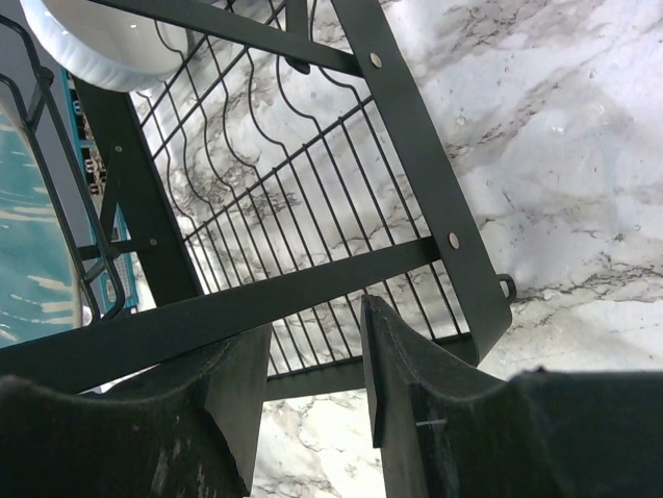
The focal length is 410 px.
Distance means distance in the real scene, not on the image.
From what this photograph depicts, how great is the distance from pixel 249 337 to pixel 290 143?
0.23 metres

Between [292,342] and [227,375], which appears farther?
[292,342]

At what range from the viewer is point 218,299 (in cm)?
10.9

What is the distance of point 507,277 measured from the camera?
23.4 centimetres

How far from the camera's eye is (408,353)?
9.0 centimetres

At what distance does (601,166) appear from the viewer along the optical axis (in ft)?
0.65

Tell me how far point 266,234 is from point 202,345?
265mm

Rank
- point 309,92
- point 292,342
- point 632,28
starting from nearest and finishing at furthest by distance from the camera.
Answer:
point 632,28, point 309,92, point 292,342

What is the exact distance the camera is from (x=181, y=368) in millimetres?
84

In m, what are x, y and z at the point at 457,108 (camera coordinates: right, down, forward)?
(0.073, -0.081, 0.235)

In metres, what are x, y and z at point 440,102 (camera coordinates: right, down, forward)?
(0.065, -0.087, 0.241)

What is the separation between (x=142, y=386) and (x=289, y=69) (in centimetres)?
28.4

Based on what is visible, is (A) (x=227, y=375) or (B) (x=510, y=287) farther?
(B) (x=510, y=287)

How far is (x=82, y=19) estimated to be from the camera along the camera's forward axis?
277 millimetres

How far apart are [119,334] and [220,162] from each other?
1.016 feet

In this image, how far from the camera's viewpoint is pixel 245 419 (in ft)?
0.35

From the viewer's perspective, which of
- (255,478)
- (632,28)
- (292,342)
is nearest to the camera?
(632,28)

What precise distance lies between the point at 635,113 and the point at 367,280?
15.1 centimetres

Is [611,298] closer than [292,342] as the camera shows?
Yes

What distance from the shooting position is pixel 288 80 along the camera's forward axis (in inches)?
12.19

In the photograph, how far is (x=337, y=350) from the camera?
334 mm

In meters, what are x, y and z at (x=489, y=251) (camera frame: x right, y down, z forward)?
(0.093, 0.002, 0.240)

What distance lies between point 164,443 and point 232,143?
0.33 meters
